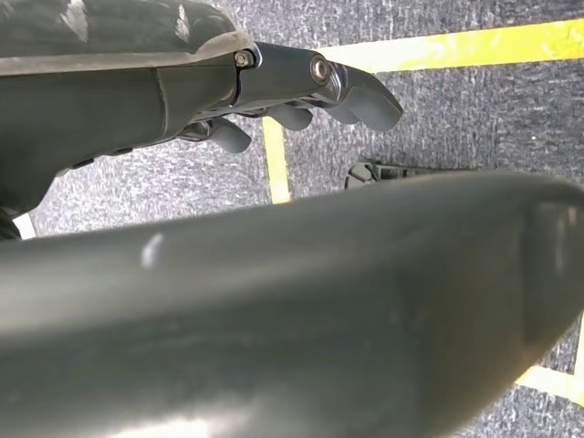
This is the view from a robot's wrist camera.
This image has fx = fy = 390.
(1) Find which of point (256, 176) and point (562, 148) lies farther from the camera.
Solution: Point (256, 176).
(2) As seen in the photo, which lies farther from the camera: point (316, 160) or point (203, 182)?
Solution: Point (203, 182).
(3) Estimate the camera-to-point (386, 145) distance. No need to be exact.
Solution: 0.67 metres.
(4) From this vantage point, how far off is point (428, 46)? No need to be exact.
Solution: 0.60 metres.
